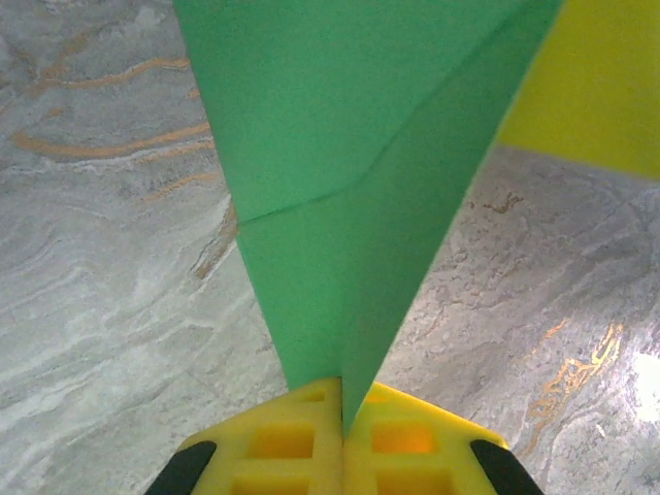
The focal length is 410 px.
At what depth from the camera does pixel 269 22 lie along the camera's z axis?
101 millimetres

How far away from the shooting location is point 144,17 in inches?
3.87

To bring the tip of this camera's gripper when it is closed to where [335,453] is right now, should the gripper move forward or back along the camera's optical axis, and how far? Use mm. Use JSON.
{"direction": "back", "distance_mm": 33}

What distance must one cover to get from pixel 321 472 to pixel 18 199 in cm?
8.7

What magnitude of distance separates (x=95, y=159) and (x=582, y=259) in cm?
15.5

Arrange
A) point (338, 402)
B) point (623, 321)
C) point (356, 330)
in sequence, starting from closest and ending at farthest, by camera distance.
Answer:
1. point (338, 402)
2. point (356, 330)
3. point (623, 321)

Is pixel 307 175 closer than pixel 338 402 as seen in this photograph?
No

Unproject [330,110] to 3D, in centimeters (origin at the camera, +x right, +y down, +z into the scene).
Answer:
(-0.1, -3.5, 10.3)

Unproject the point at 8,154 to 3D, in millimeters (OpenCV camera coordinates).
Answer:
(-72, -21, 89)

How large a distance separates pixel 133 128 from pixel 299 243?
49mm

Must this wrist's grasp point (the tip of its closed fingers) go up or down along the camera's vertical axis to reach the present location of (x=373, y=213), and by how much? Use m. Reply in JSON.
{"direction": "up", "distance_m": 0.044}

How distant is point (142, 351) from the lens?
9.7 centimetres

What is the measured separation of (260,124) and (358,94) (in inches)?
1.03

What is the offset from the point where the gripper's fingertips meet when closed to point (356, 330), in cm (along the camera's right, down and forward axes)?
(0.4, -1.5, 0.4)

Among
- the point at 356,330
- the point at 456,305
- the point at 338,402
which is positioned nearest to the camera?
the point at 338,402

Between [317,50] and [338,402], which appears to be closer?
[338,402]

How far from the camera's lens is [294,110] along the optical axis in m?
0.103

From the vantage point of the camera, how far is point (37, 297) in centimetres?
9.0

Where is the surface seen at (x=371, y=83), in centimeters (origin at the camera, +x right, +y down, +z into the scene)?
(0.9, -4.2, 10.3)

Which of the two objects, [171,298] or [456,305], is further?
[456,305]

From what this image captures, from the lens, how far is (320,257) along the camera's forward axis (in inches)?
4.08

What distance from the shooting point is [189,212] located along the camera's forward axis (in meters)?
0.101

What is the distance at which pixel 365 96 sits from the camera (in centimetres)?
10.3

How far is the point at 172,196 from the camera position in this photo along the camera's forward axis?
100mm

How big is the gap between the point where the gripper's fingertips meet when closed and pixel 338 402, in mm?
18

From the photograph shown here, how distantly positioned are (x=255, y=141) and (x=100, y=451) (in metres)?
0.083

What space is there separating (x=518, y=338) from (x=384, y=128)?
0.274ft
